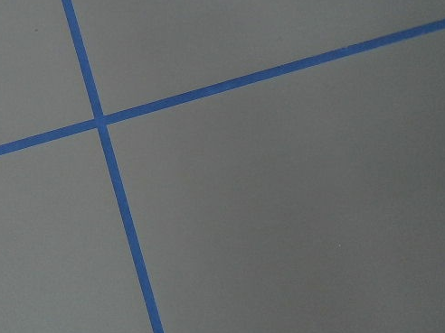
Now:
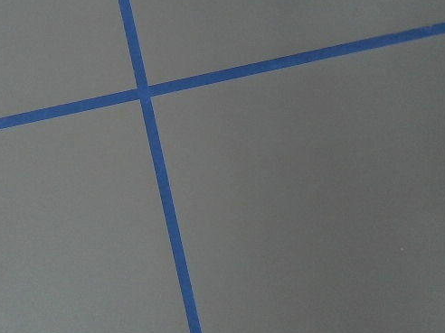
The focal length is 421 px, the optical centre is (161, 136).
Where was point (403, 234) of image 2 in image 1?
[340, 232]
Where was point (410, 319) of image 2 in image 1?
[354, 310]
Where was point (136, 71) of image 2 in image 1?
[92, 104]
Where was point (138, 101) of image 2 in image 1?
[96, 130]
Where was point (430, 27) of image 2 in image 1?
[346, 48]
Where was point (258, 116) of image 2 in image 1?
[201, 136]
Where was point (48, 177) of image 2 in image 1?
[20, 201]
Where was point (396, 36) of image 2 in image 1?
[316, 58]
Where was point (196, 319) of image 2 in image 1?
[159, 323]
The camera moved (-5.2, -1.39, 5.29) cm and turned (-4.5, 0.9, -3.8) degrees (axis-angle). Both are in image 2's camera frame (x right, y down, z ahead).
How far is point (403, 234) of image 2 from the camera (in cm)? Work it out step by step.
In image 1: (340, 232)
Lens distortion: small
With the camera's turn undone = (340, 232) rotated by (4.5, -0.9, 3.8) degrees = (324, 208)
Parallax in x = 324 - 403 = -79 px
Pixels from centre = 324 - 161 = 163 px
Depth = (focal length · move right - pixels from centre · move ahead) / parallax = (421 · (-5.2) - 163 · 5.29) / (-79) = (-2189.2 - 862.27) / (-79) = -3051.47 / (-79) = 38.6 cm
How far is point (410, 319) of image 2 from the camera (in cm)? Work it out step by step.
In image 1: (354, 310)
Lens distortion: small
With the camera's turn undone = (354, 310) rotated by (4.5, -0.9, 3.8) degrees = (330, 283)
Parallax in x = 330 - 410 = -80 px
Pixels from centre = 330 - 161 = 169 px
Depth = (focal length · move right - pixels from centre · move ahead) / parallax = (421 · (-5.2) - 169 · 5.29) / (-80) = (-2189.2 - 894.01) / (-80) = -3083.21 / (-80) = 38.5 cm
